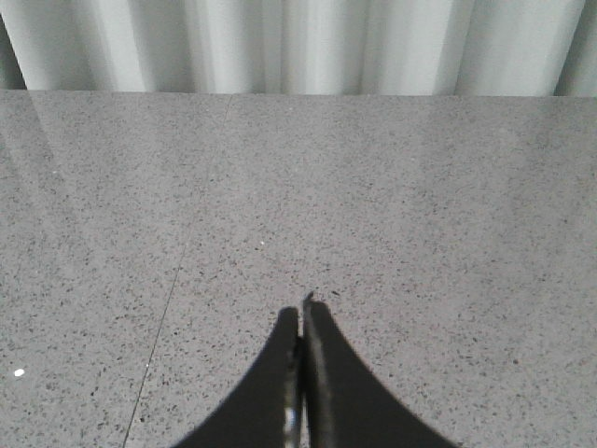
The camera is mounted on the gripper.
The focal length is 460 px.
Q: Can you tell me whether the spot at pixel x=133, y=55 or the spot at pixel x=433, y=402 is closer to the camera?
(A) the spot at pixel x=433, y=402
(B) the spot at pixel x=133, y=55
A: (A) the spot at pixel x=433, y=402
Q: Under 20 inches from the camera, the spot at pixel x=469, y=368?
(A) Yes
(B) No
A: (A) Yes
Q: Using depth, how far is the spot at pixel x=133, y=55 from the spot at pixel x=184, y=119?
(A) 14 inches
(B) 3 inches
(C) 4 inches
(D) 8 inches
A: (C) 4 inches
